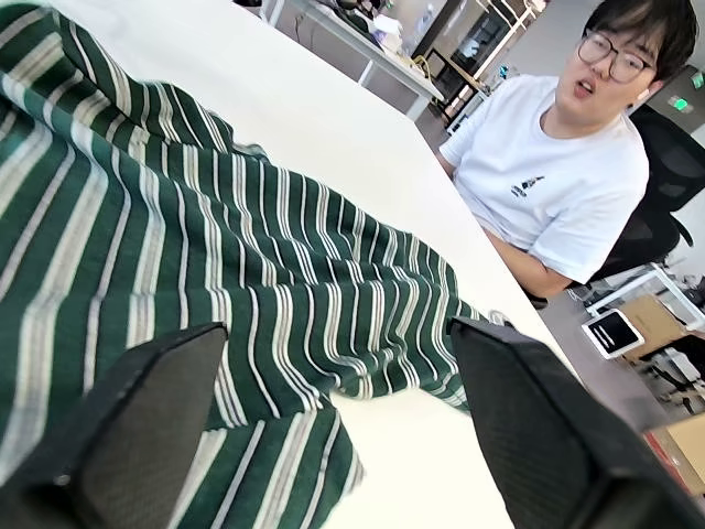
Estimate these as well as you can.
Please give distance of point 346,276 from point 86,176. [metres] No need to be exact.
Estimated: 0.17 m.

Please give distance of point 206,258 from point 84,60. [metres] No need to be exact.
Estimated: 0.16 m.

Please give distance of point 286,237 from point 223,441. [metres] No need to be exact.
Estimated: 0.16 m.

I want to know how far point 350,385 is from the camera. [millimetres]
I'd estimate 212 mm.

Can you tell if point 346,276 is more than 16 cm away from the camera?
yes

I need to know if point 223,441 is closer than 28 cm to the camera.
yes

